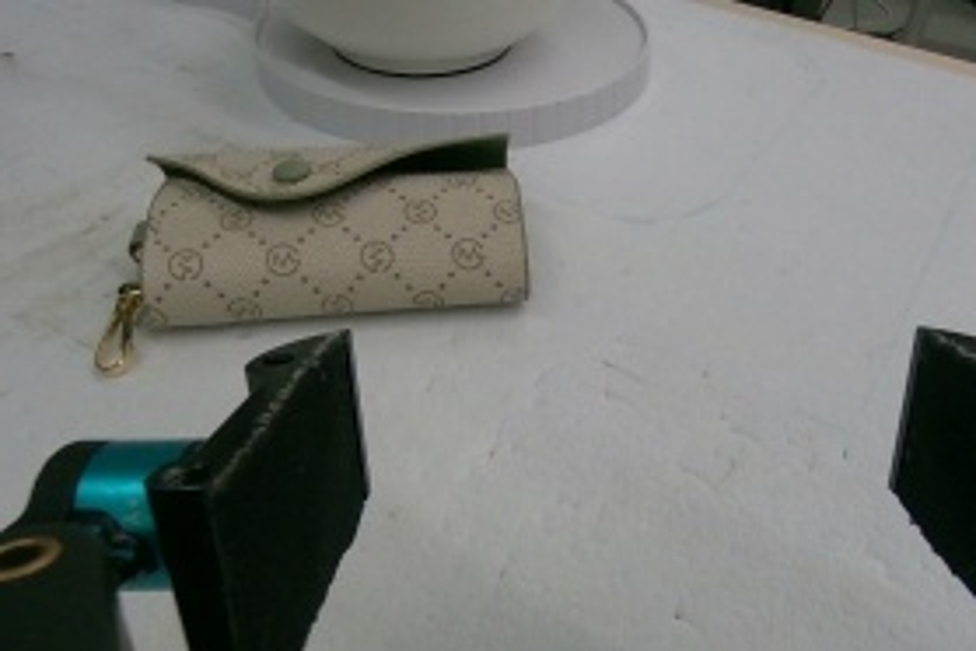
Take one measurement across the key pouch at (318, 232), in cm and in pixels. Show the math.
Physical size ≈ 9.9 cm
Edges: (142, 262), (518, 199)
Apparent size = sqrt((518 - 142)^2 + (262 - 199)^2) = 381 px
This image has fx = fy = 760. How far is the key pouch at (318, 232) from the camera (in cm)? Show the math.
Distance from the camera = focal length * physical size / apparent size = 760 * 9.9 / 381 = 19.7 cm
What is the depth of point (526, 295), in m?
0.21
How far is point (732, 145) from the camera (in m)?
0.29
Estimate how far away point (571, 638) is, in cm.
15.2
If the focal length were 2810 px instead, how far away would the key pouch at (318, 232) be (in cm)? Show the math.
Distance from the camera = focal length * physical size / apparent size = 2810 * 9.9 / 381 = 73.0 cm
